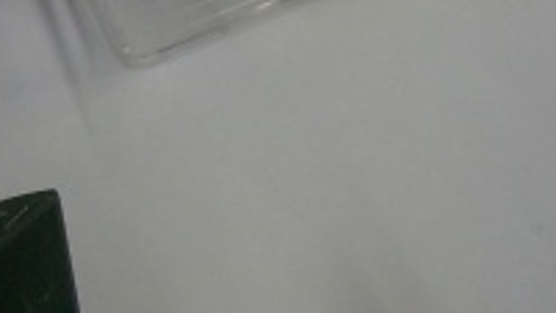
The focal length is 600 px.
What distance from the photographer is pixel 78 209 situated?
9.01 inches

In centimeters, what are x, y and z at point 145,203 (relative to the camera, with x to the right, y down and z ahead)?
(-4.9, 1.8, 22.7)

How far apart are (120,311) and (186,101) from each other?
0.092 m

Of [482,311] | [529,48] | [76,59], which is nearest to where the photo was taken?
[482,311]

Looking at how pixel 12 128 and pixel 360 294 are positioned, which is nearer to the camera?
pixel 360 294

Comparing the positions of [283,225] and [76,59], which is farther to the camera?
[76,59]

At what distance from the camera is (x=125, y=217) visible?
0.735ft

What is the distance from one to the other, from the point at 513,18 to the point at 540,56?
0.96 inches

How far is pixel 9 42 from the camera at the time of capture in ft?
0.947

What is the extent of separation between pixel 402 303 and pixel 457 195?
0.047m

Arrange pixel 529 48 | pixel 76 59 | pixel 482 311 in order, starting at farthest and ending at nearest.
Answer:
pixel 76 59
pixel 529 48
pixel 482 311

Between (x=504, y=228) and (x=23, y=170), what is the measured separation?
0.602 ft

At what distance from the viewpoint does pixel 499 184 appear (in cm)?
21.2

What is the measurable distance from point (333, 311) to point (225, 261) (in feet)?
0.137

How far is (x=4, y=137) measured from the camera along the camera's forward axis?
255mm

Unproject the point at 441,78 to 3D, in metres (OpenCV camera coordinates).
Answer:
(0.067, -0.031, 0.245)

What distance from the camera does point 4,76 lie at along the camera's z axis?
0.277 meters

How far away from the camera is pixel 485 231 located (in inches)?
7.95

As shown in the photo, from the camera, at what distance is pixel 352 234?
8.18 inches

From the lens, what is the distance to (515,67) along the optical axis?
24.3cm

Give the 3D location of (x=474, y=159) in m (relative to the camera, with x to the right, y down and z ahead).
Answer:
(0.073, 0.001, 0.220)

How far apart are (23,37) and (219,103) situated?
0.105 metres

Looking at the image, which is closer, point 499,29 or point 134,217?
point 134,217
